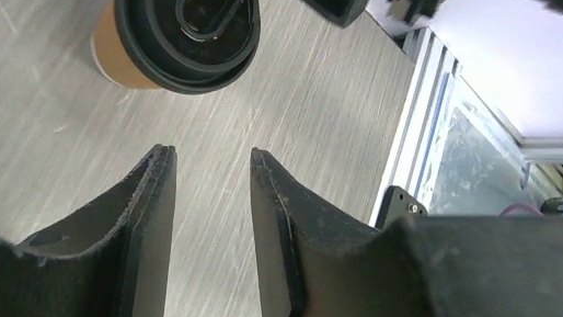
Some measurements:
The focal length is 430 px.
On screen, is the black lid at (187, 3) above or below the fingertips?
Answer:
Above.
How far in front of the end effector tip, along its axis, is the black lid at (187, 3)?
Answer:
0.106 metres.
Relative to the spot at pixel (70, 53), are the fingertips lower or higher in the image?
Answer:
Lower.
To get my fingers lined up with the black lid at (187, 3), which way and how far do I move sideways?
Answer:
Left 0.014 metres.
